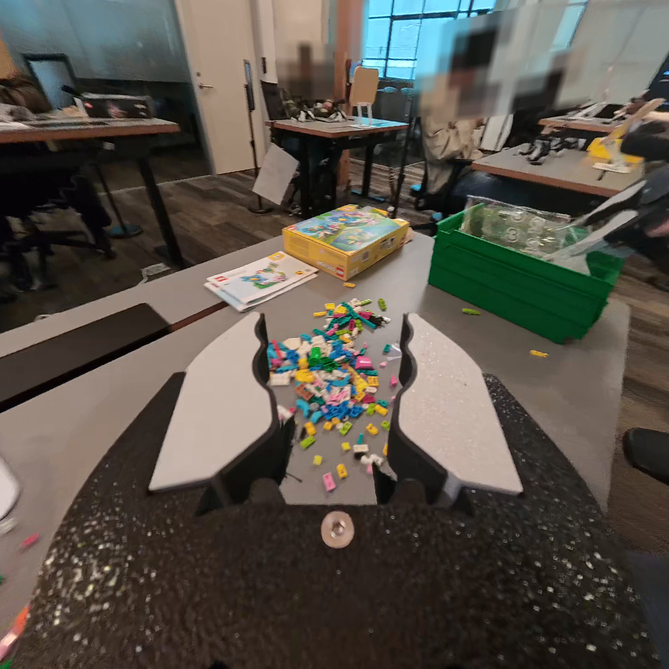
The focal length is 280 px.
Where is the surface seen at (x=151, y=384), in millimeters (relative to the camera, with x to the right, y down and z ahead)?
(-249, 69, 382)

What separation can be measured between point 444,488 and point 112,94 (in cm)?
417.9

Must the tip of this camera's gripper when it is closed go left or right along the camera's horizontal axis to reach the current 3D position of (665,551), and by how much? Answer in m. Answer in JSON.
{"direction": "right", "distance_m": 1.053}

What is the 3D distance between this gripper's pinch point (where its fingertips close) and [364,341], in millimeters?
331

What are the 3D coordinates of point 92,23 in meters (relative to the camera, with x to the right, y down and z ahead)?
(-2.097, -2.699, 2.436)

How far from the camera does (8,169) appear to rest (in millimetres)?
1058

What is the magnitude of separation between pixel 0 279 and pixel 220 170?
9.277 ft

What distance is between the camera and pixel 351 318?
0.508 metres

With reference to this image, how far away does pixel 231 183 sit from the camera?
3.553 metres

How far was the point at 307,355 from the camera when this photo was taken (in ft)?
1.422

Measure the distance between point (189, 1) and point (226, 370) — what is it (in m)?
4.551

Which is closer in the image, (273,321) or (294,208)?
(273,321)

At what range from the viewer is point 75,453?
0.310 metres

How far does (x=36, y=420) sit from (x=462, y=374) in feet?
1.566

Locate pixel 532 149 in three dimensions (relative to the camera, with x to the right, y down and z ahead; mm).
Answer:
(1207, -1127, 1711)

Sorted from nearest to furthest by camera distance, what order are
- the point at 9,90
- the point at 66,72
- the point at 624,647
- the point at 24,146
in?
the point at 624,647
the point at 24,146
the point at 9,90
the point at 66,72

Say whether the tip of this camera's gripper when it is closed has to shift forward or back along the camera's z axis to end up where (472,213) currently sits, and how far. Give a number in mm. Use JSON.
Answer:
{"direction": "forward", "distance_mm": 444}

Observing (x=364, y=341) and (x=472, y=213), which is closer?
(x=364, y=341)

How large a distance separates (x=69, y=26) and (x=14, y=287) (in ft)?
7.923

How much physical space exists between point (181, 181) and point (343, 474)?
13.982 ft

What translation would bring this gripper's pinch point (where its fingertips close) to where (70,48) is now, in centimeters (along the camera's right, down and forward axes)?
(-226.8, -244.6, 226.4)

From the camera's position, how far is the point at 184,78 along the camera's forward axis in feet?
10.103

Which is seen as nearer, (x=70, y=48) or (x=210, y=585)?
(x=210, y=585)

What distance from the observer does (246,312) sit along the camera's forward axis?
20.10 inches

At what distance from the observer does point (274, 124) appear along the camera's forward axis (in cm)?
234.1

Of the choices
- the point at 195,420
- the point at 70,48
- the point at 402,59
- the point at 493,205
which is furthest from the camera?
the point at 402,59

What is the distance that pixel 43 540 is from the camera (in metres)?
0.252
